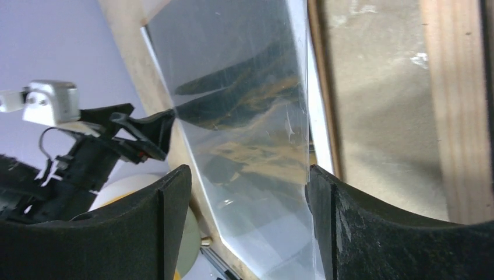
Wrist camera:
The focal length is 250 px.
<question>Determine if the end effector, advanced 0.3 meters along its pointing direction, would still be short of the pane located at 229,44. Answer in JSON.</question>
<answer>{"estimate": false}</answer>
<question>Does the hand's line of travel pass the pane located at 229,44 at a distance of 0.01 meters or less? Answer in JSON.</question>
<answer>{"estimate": false}</answer>
